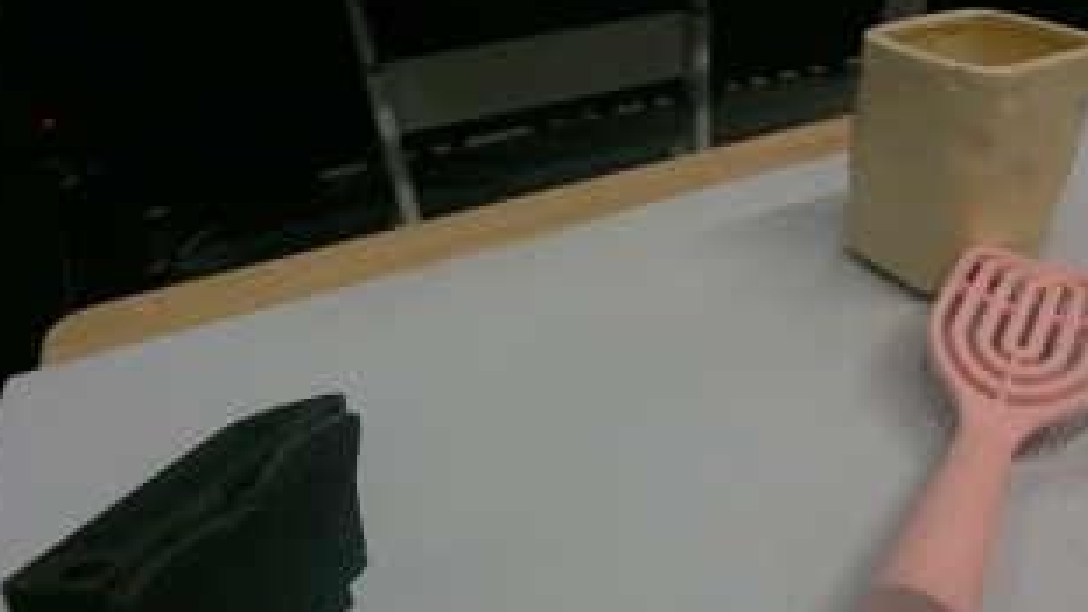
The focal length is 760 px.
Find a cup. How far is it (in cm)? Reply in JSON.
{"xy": [977, 82], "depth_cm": 30.3}
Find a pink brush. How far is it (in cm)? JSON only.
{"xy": [1033, 319], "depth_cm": 30.7}
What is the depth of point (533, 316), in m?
0.377
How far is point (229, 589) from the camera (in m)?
0.065
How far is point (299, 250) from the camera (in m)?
1.755
